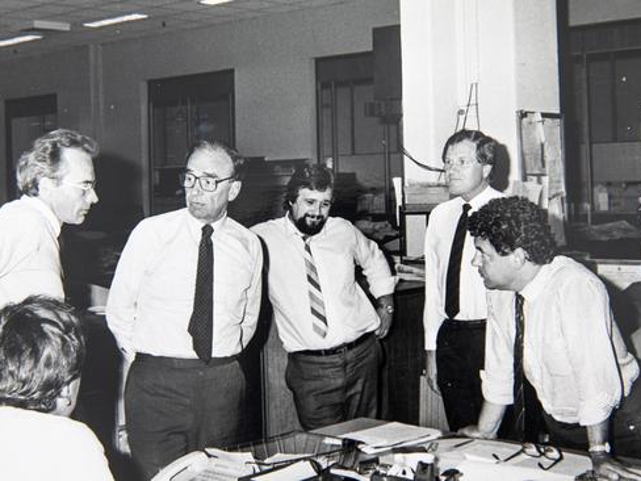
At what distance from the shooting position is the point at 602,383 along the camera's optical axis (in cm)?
247

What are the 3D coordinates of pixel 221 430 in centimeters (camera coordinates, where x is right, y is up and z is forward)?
(-38, -73, 319)

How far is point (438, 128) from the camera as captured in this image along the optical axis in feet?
17.1

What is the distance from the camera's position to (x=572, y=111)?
917cm

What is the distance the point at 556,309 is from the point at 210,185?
145 cm

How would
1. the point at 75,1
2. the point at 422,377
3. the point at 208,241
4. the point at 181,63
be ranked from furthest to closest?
the point at 181,63
the point at 75,1
the point at 422,377
the point at 208,241

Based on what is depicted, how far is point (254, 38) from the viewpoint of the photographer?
11319 mm

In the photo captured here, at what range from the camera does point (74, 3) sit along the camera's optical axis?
1002 centimetres

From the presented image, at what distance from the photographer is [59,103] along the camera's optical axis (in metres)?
13.7

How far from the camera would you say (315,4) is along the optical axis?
10.5 m

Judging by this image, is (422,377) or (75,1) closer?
(422,377)

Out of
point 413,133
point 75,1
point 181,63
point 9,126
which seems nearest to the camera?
point 413,133

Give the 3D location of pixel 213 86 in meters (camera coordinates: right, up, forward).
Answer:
(-1.55, 2.24, 11.99)

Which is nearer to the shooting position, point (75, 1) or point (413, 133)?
point (413, 133)

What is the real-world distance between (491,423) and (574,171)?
23.8ft

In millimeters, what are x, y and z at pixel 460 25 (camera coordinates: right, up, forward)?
(892, 1369, 5275)

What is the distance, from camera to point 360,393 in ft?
12.5

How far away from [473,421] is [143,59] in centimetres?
1023

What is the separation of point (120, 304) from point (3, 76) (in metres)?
12.7

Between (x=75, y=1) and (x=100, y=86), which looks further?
(x=100, y=86)

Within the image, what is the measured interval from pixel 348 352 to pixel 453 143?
108cm

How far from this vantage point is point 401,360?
436cm

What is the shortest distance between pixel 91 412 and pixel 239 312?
3.85 ft
